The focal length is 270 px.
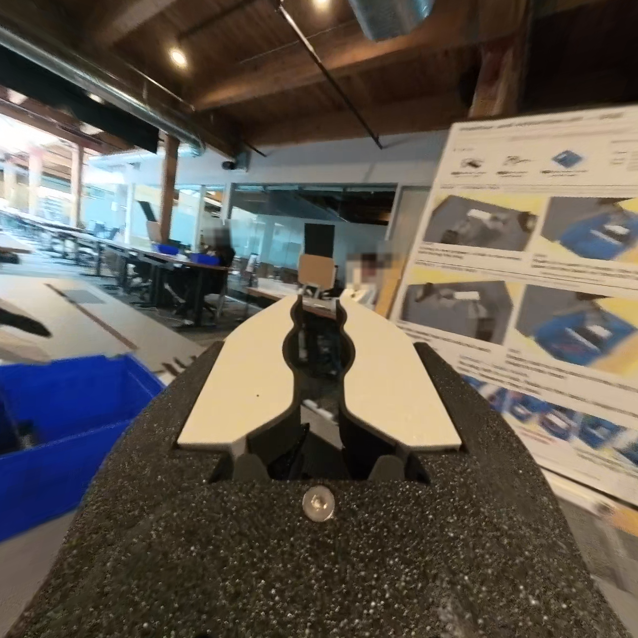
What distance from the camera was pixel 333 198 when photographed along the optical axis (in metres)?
4.476

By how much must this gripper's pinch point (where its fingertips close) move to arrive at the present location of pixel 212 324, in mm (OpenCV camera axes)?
(-1439, 88, 3462)

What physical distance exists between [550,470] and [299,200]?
16.959ft

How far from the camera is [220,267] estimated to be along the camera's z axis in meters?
3.284

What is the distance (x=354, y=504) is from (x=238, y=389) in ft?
0.140

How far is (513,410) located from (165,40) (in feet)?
17.105

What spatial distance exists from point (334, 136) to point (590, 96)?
2.973 meters

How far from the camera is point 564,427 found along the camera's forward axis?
27.1cm

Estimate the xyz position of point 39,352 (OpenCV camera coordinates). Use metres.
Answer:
(-0.280, 0.034, 0.269)

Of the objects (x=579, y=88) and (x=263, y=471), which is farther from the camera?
(x=579, y=88)

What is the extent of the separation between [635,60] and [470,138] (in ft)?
12.638

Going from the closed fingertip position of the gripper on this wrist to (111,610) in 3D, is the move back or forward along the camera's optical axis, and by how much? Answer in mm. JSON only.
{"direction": "back", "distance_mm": 106}

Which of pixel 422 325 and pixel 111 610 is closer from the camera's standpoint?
pixel 111 610

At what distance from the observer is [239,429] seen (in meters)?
0.065

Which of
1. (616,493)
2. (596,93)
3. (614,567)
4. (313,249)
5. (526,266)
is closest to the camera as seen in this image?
(616,493)

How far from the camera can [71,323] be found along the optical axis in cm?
81.2

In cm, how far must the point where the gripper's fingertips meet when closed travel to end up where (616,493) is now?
33.6

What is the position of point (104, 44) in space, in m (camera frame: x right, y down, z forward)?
(-2.518, -3.233, 3.148)

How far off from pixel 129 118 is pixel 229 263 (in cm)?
297.3

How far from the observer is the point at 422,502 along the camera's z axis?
0.048 meters

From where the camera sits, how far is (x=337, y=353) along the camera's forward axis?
8.333 ft

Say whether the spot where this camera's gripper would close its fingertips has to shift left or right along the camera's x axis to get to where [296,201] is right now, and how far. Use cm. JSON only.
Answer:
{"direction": "left", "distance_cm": 40.3}

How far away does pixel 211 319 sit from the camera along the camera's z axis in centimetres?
386.2

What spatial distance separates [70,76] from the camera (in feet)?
10.780

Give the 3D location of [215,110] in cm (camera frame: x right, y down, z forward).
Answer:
(-184.4, -369.6, 475.2)

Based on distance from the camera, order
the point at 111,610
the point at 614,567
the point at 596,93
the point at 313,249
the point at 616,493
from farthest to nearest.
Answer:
the point at 596,93 > the point at 313,249 > the point at 614,567 > the point at 616,493 > the point at 111,610
